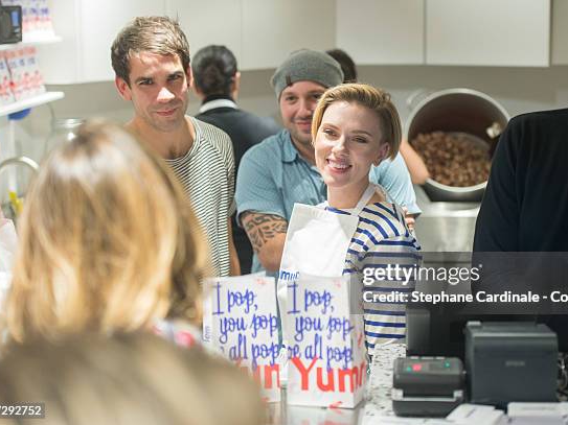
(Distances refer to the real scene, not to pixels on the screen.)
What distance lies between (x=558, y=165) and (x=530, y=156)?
0.06 meters

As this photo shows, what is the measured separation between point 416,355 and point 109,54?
2.42 meters

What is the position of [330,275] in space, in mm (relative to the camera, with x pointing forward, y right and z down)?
(2187, 99, 135)

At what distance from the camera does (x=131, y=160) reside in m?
1.04

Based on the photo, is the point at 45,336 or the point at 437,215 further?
the point at 437,215

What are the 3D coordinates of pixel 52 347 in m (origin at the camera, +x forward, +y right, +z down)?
(0.71, -0.16, 0.09)

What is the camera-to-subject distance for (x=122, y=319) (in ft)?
3.08

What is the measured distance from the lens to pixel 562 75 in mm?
4945

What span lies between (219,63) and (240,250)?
76 cm

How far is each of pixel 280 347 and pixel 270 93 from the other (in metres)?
3.20

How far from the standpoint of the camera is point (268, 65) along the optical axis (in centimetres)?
463

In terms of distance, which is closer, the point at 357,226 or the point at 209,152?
the point at 357,226

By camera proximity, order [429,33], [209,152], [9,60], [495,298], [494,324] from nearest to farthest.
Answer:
[494,324], [495,298], [209,152], [9,60], [429,33]

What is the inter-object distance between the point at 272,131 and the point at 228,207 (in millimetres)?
860

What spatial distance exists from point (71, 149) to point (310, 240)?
1.20 m

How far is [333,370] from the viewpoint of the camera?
5.94ft

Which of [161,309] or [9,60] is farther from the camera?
[9,60]

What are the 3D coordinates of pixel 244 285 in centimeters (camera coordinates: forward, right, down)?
(183, -7, 13)

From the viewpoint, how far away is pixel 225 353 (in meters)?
1.85

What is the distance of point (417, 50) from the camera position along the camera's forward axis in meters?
4.59

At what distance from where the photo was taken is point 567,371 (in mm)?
1858

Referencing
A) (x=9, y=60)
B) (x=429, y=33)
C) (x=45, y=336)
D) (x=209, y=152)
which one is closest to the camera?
(x=45, y=336)

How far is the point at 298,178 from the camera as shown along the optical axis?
272 cm
